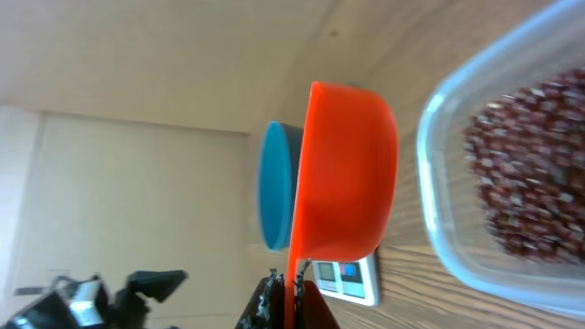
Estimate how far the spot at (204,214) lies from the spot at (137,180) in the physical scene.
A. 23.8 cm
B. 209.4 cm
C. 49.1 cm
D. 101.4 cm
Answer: A
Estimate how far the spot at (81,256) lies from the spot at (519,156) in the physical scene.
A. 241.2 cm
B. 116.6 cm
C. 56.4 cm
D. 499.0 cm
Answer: B
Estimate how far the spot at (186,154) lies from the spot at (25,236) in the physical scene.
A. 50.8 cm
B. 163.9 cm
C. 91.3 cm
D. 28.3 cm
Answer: A
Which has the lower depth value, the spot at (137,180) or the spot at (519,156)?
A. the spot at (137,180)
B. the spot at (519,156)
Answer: B
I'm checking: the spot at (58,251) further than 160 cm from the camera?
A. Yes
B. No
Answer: B
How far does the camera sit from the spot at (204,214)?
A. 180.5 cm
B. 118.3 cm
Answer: B
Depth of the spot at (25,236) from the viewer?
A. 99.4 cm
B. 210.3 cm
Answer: A
